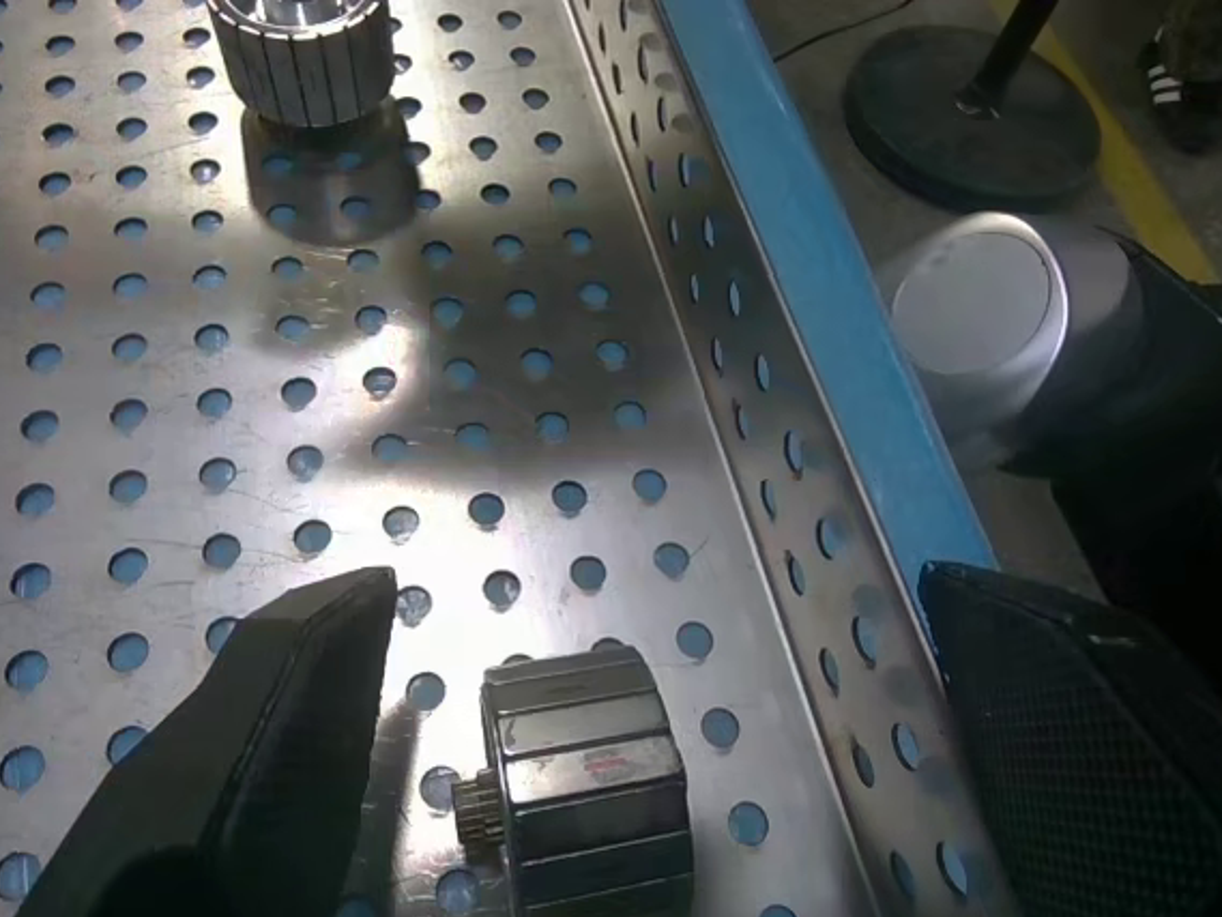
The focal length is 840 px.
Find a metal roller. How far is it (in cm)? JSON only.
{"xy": [306, 63], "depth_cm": 16.5}
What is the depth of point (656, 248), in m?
0.175
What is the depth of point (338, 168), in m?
0.178
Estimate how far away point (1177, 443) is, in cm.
28.7
